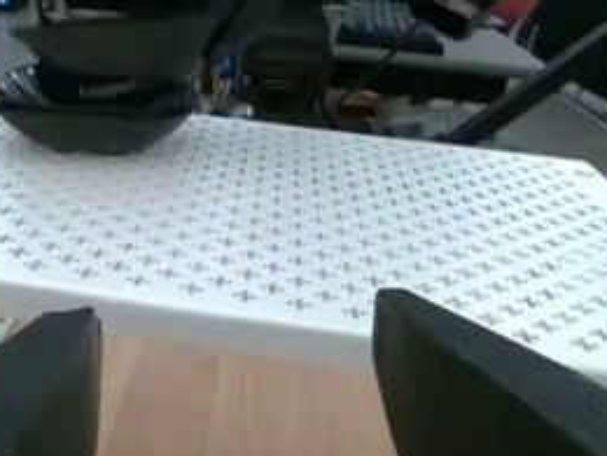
the surface at x=552, y=452 vs the surface at x=491, y=61, which is further away
Answer in a sentence. Comparing the surface at x=491, y=61 and the surface at x=552, y=452, the more distant object is the surface at x=491, y=61.
The surface at x=414, y=106 and the surface at x=556, y=256: which is further from the camera? Answer in a sentence. Of the two, the surface at x=414, y=106 and the surface at x=556, y=256, the farther is the surface at x=414, y=106.
Between the surface at x=15, y=401 and the surface at x=381, y=38, what's closest to the camera? Answer in a sentence. Between the surface at x=15, y=401 and the surface at x=381, y=38, the one more in the foreground is the surface at x=15, y=401.
distance camera the surface at x=307, y=108
A rough figure will do. Answer in a sentence. From the lens, the surface at x=307, y=108 is about 0.76 m away.
